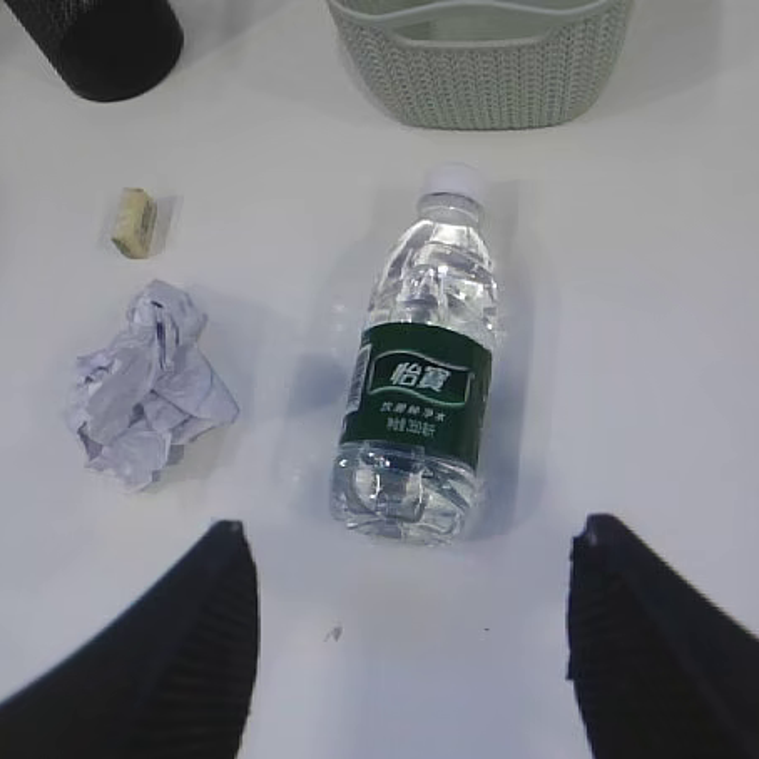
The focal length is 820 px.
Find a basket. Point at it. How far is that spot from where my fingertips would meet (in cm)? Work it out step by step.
Where the fingertips would meet: pixel (407, 542), depth ≈ 12.1 cm
Basket: pixel (489, 69), depth ≈ 38.9 cm
Forward = object depth - fingertip depth = 38.9 - 12.1 = 26.8 cm
Right of the fingertips ≈ 3.6 cm
Down from the fingertips ≈ -16.8 cm
Total distance = √(forward² + right² + down²) = √(26.8² + 3.6² + (-16.8)²) = 31.8 cm
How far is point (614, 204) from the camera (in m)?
0.420
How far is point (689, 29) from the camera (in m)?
0.454
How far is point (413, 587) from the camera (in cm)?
36.1
